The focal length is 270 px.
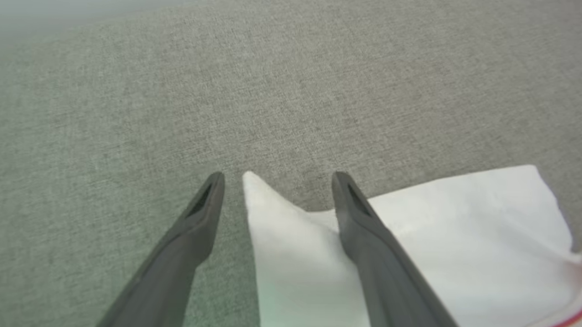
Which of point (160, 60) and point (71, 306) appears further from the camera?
point (160, 60)

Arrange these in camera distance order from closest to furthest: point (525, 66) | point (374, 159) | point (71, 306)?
1. point (71, 306)
2. point (374, 159)
3. point (525, 66)

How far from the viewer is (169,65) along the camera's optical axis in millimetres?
127

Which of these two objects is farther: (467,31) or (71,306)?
(467,31)

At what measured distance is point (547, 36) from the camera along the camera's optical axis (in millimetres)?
176

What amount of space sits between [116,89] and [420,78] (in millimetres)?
152

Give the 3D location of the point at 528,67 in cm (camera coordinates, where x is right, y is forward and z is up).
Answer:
(13.9, 16.0, 5.6)

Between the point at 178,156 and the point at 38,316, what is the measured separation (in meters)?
0.07

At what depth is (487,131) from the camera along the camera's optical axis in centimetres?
13.7

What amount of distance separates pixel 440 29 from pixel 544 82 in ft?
0.22

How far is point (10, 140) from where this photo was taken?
0.10m

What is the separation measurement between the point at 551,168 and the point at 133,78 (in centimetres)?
20.8

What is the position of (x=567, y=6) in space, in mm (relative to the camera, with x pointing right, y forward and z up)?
(205, 195, 116)

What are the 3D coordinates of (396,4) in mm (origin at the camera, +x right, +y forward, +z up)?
(66, 169, 100)

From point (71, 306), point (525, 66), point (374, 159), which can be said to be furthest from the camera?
point (525, 66)

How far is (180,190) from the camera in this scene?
106 millimetres

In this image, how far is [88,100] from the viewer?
4.56 inches

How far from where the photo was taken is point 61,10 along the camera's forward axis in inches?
9.32

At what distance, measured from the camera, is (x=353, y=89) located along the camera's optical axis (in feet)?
0.44

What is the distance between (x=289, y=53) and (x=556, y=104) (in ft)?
0.49

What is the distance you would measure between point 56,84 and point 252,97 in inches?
3.67

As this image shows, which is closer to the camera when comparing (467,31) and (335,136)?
(335,136)

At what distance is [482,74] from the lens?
5.98 inches
